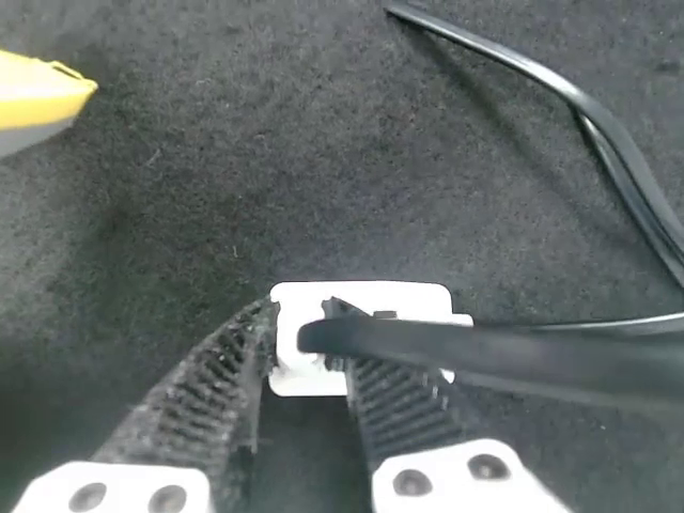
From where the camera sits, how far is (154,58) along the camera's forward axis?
14.3 cm

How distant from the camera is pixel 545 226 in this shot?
147 millimetres

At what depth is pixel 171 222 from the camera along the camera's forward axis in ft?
0.466

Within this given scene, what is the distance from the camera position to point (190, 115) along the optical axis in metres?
0.143

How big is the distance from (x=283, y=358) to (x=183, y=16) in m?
0.103

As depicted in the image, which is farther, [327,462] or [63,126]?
[327,462]

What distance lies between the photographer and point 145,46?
5.63 inches

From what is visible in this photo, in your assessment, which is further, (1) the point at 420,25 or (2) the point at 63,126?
(1) the point at 420,25

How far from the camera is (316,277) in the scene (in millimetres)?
143

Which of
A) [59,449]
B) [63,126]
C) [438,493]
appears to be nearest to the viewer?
[438,493]

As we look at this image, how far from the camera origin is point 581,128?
0.148 metres

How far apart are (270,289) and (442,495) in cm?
8.2

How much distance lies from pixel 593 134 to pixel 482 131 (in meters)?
0.034

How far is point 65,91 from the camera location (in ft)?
0.337

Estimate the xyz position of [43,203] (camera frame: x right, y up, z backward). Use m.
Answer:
(-0.084, 0.013, -0.141)

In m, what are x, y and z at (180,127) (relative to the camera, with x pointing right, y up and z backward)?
(-0.046, 0.036, -0.143)

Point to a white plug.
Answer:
[363, 300]

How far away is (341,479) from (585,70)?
143 mm
